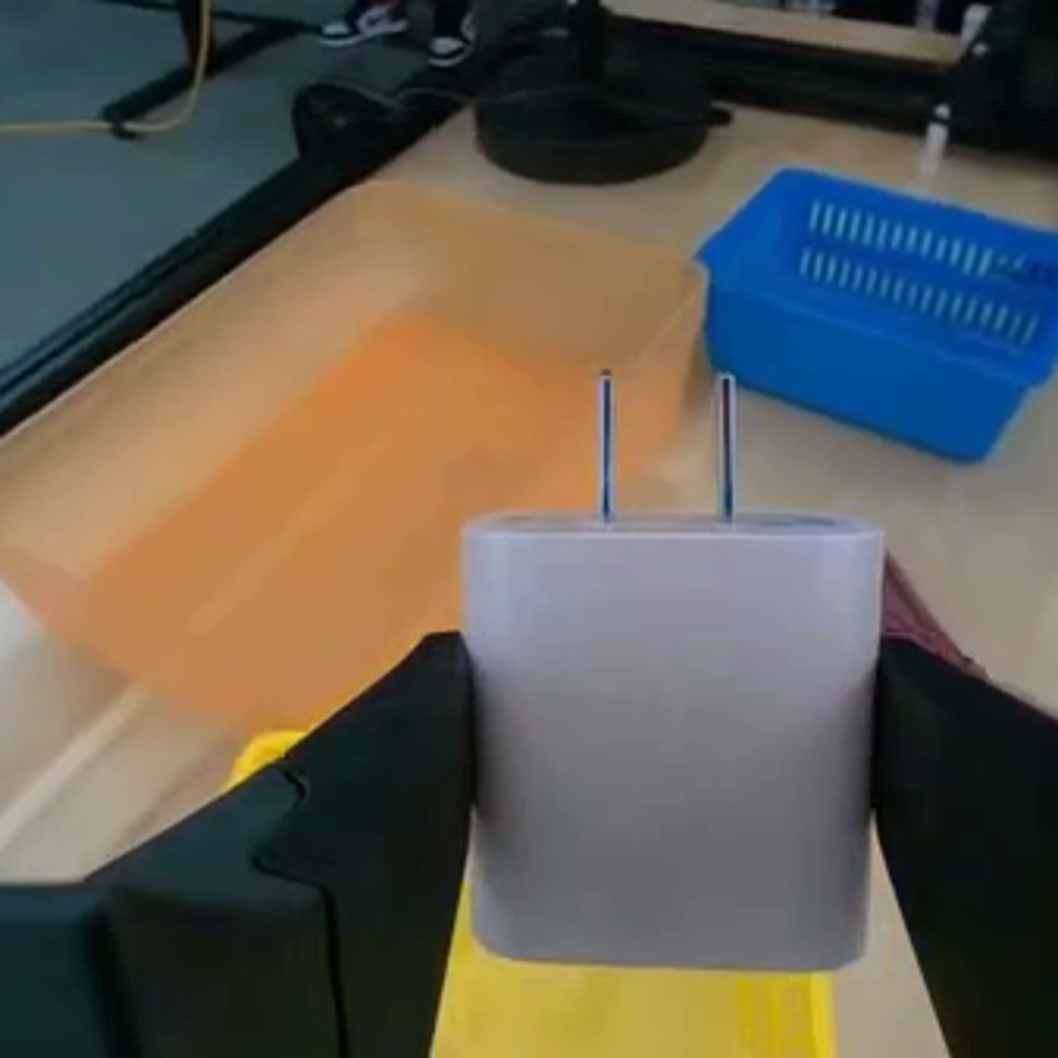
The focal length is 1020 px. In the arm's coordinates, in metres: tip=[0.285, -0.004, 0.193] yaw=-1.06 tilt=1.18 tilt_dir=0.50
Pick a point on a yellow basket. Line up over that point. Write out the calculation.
Yellow basket: at (518, 1009)
Going straight down, the gripper lands at: (638, 681)
Offset right in the picture ≈ -0.015 m
Offset up in the picture ≈ 0.044 m, ignoring height (the point only appears below the landing spot because of the viewpoint)
Picture right, in the arm's axes = (cos(yaw), sin(yaw)) = (cos(-1.06), sin(-1.06)) = (0.489, -0.872)
Picture up, in the arm's axes = (-sin(yaw), cos(yaw)) = (0.872, 0.489)
Move = offset right × picture right + offset up × picture up = -0.015 × (0.489, -0.872) + 0.044 × (0.872, 0.489) = (0.031, 0.035) m
New position = tip + move = (0.285, -0.004) + (0.031, 0.035) = (0.316, 0.031) m
Distance to move = √(0.031² + 0.035²) = 0.047 m
Already lined up (within 0.02 m)? 0.047 ≥ 0.02, so no
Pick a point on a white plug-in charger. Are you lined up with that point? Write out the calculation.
White plug-in charger: at (671, 630)
Going straight down, the gripper lands at: (638, 681)
Offset right in the picture ≈ 0.002 m
Offset up in the picture ≈ -0.003 m
Picture right, in the arm's axes = (cos(yaw), sin(yaw)) = (cos(-1.06), sin(-1.06)) = (0.489, -0.872)
Picture up, in the arm's axes = (-sin(yaw), cos(yaw)) = (0.872, 0.489)
Move = offset right × picture right + offset up × picture up = 0.002 × (0.489, -0.872) + (-0.003) × (0.872, 0.489) = (-0.002, -0.003) m
New position = tip + move = (0.285, -0.004) + (-0.002, -0.003) = (0.283, -0.007) m
Distance to move = √((-0.002)² + (-0.003)²) = 0.004 m
Lined up (within 0.02 m)? 0.004 < 0.02, so yes
